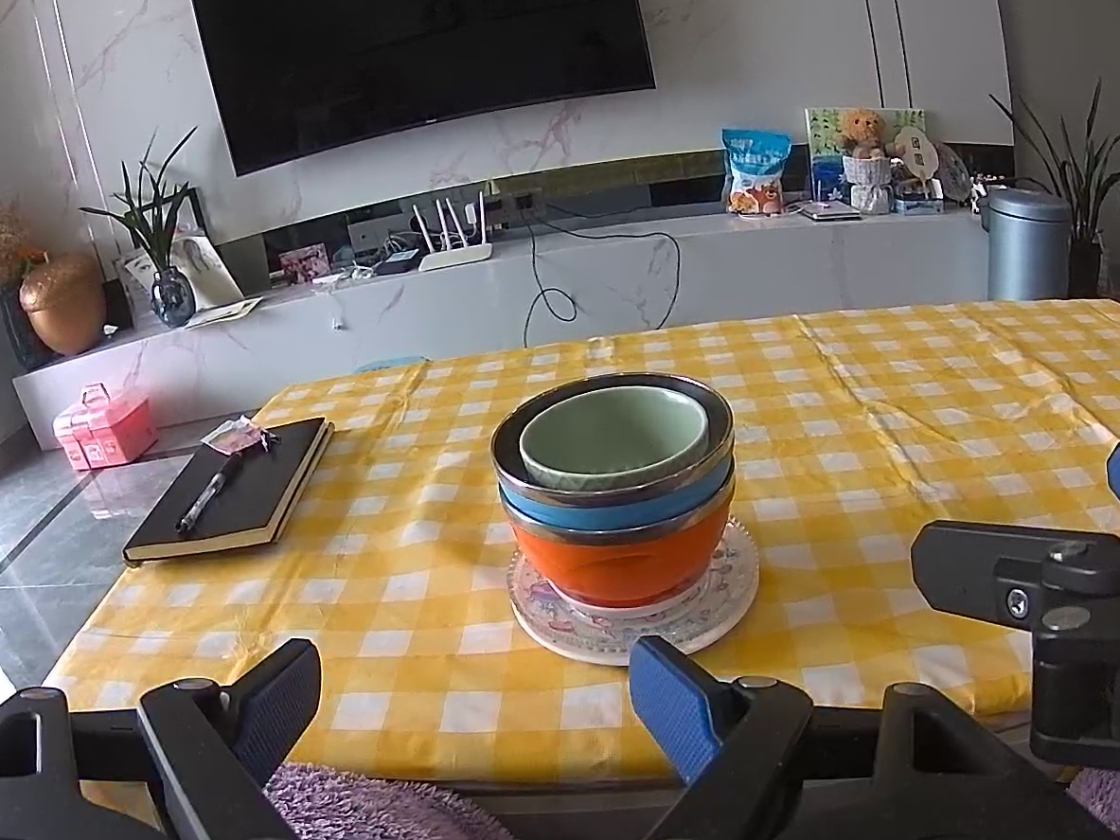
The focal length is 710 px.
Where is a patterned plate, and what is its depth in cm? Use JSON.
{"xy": [699, 617], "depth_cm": 35.0}
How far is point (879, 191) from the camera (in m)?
1.526
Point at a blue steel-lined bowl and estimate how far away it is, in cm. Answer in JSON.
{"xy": [667, 506], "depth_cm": 31.5}
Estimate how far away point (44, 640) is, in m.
1.304
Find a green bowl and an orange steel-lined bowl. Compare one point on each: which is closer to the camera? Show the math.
Green bowl: at (614, 437), depth ≈ 37.9 cm
Orange steel-lined bowl: at (631, 570), depth ≈ 33.3 cm
Compare the depths: 33.3 < 37.9
Closer to the camera: orange steel-lined bowl
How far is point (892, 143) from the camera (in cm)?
150.6
